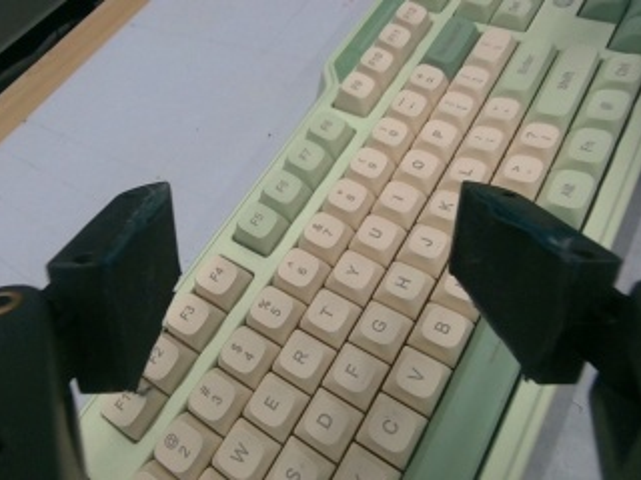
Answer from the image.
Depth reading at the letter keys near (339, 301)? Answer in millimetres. 163
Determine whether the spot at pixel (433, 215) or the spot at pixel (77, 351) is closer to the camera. spot at pixel (77, 351)
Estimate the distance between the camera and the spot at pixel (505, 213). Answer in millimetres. 93
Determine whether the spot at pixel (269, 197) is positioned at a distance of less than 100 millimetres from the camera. No
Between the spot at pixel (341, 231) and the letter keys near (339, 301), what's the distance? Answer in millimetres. 29
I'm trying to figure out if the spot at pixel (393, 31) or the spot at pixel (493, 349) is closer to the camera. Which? spot at pixel (493, 349)
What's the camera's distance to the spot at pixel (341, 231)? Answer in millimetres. 175
